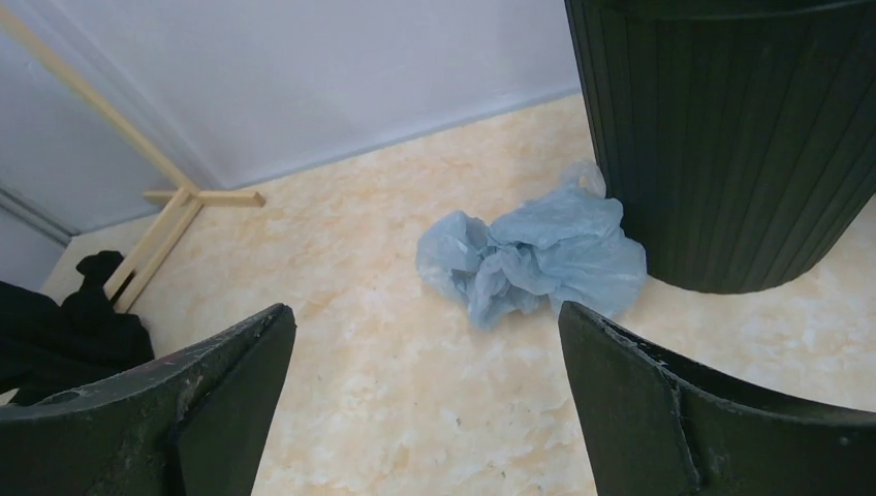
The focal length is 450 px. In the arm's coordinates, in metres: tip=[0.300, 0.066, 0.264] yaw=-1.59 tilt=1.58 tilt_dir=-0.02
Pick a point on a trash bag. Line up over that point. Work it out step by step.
Trash bag: at (555, 253)
Going straight down, the gripper lands at: (545, 487)
Gap right in the picture ~ 0.043 m
Gap up in the picture ~ 0.144 m
Picture right, in the arm's axes = (cos(yaw), sin(yaw)) = (cos(-1.59), sin(-1.59)) = (-0.019, -1.000)
Picture up, in the arm's axes = (-sin(yaw), cos(yaw)) = (1.000, -0.019)
Move = gap right * picture right + gap up * picture up = 0.043 * (-0.019, -1.000) + 0.144 * (1.000, -0.019) = (0.143, -0.046) m
Target = tip + move = (0.300, 0.066) + (0.143, -0.046) = (0.443, 0.020) m
Distance to move = sqrt(0.143**2 + (-0.046)**2) = 0.150 m
Lined up already (within 0.02 m)? 0.150 >= 0.02, so no
